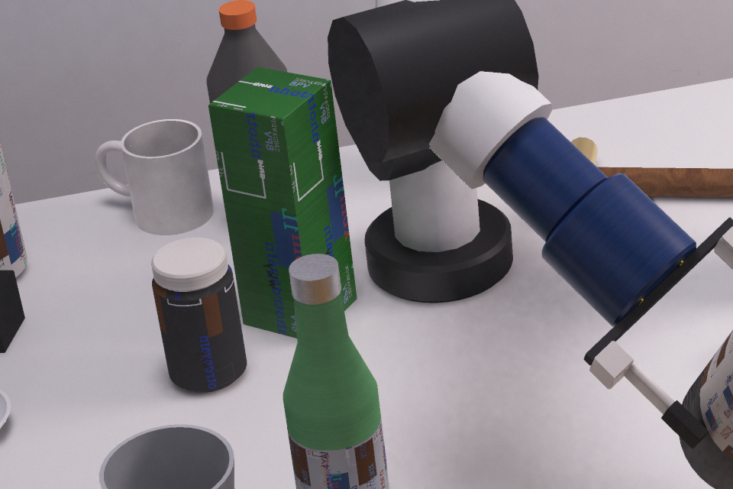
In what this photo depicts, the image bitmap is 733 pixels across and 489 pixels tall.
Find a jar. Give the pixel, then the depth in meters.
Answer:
(198, 315), 1.335 meters

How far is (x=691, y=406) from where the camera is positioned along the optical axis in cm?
107.6

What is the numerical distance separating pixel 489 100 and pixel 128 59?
84.6 centimetres

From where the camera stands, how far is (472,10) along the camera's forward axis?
1082mm

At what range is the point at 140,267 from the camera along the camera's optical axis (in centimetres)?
154.4

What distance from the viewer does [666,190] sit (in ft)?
5.071

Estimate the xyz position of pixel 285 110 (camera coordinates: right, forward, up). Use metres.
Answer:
(-0.060, 1.328, 0.099)

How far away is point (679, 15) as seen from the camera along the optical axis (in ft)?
6.360

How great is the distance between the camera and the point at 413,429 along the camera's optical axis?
131.5 cm

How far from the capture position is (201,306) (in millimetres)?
1332

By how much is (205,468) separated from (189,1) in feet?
2.485

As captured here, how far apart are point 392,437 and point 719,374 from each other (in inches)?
14.62

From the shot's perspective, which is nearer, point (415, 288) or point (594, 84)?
point (415, 288)

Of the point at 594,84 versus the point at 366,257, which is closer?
the point at 366,257

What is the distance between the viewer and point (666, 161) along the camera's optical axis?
1.612m

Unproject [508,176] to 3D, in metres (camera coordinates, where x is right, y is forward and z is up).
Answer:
(0.085, 1.072, 0.041)

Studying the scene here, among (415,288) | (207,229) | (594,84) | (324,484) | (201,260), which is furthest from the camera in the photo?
(594,84)

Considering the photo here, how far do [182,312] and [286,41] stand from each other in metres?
0.596

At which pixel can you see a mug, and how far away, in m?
[163,176], 1.555 m
